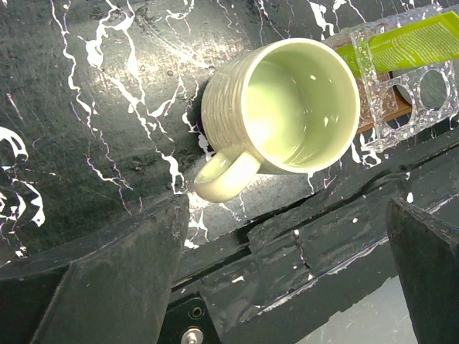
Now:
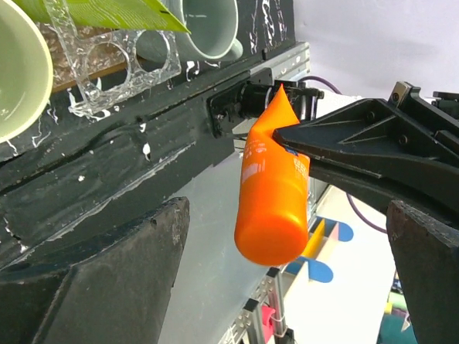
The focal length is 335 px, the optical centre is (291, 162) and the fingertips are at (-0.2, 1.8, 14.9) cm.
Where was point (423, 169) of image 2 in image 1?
out of view
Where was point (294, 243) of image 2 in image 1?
out of view
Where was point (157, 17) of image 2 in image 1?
[456, 44]
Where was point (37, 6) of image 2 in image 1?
[350, 62]
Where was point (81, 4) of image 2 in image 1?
[384, 50]
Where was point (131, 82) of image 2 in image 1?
[415, 121]
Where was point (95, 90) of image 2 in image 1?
[387, 128]
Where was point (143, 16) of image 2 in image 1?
[440, 47]
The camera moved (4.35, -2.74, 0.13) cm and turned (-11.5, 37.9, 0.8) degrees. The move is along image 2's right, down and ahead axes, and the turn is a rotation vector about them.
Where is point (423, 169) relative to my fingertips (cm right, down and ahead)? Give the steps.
In image 1: out of view, so can't triangulate
Estimated depth ≈ 18.5 cm
Right of the camera = (x − centre x) × depth ÷ focal length = (423 − 291) × 18.5 ÷ 335 = 7.3 cm
Down from the camera = (y − centre y) × depth ÷ focal length = (169 − 162) × 18.5 ÷ 335 = 0.4 cm
From the fingertips = (right, down, depth) − fingertips = (7.3, 0.4, 18.5) − (-0.2, 1.8, 14.9) = (7.5, -1.4, 3.6) cm
If I closed now, would that point be between the fingertips? no
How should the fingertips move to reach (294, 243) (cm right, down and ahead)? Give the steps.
In image 1: out of view, so can't triangulate
Estimated depth ≈ 13.7 cm
Right of the camera = (x − centre x) × depth ÷ focal length = (294 − 291) × 13.7 ÷ 335 = 0.1 cm
Down from the camera = (y − centre y) × depth ÷ focal length = (243 − 162) × 13.7 ÷ 335 = 3.3 cm
From the fingertips = (right, down, depth) − fingertips = (0.1, 3.3, 13.7) − (-0.2, 1.8, 14.9) = (0.3, 1.5, -1.2) cm
If I closed now, would that point be between the fingertips? yes
